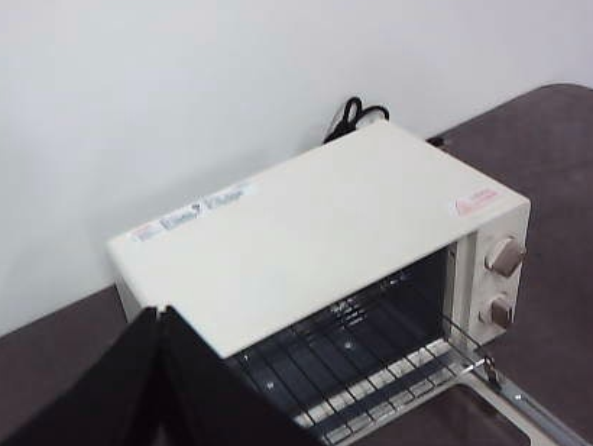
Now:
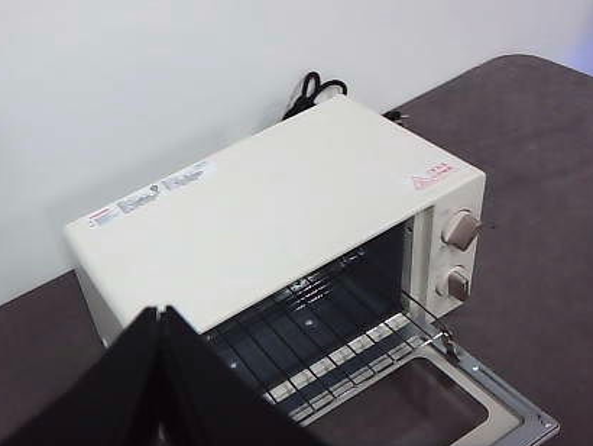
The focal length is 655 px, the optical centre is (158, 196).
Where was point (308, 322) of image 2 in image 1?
[347, 344]
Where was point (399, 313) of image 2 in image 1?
[441, 338]
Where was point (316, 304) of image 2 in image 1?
[355, 327]
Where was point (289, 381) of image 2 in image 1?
[328, 403]
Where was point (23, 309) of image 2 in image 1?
[64, 322]
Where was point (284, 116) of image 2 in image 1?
[325, 140]
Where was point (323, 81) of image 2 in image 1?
[365, 107]
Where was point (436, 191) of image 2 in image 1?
[479, 217]
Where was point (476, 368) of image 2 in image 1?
[519, 397]
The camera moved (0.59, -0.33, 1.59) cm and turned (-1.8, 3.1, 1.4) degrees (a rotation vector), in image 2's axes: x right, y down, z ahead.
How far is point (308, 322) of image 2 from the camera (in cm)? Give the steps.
Match in image 1: (347, 344)
Lens distortion: small
With the camera's turn undone = (347, 344) rotated by (1.8, -3.1, -1.4) degrees = (311, 316)
Parallax in y = 316 - 322 = -6 px, too small to triangulate
Depth by eye: about 71.7 cm
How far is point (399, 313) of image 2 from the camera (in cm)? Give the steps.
Match in image 1: (441, 338)
Lens distortion: small
With the camera's turn undone = (441, 338) rotated by (1.8, -3.1, -1.4) degrees = (401, 307)
Parallax in y = 307 - 313 = -6 px, too small to triangulate
Depth by eye: about 69.9 cm
